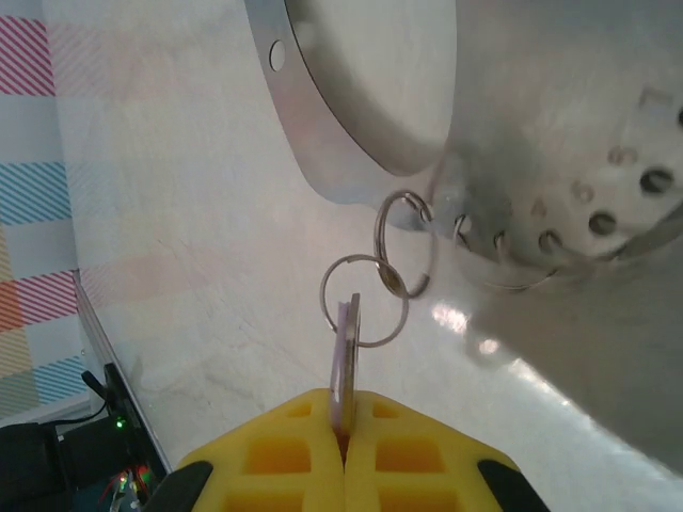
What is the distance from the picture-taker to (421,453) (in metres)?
0.071

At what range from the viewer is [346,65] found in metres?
0.121

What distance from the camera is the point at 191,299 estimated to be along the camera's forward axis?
0.257m

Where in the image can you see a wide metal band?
(321,144)

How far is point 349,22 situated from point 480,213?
66 millimetres

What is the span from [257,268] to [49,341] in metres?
0.680

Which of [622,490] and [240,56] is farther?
[240,56]

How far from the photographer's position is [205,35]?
0.182 m

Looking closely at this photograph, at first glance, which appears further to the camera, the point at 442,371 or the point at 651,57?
the point at 442,371

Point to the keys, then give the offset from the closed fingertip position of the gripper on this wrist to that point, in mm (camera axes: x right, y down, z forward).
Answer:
(344, 357), offset (0, -18, -22)

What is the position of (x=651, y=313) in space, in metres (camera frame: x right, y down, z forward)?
(0.057, 0.010, 0.075)

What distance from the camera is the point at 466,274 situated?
10.3 centimetres

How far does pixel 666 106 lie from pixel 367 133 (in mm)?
69

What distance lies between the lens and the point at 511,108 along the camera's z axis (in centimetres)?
8.7

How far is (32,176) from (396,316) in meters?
0.634

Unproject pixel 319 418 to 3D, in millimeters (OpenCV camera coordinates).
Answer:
(-3, 30, 78)

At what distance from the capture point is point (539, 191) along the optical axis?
86mm

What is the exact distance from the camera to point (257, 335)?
0.644 feet

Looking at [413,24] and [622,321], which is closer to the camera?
[622,321]
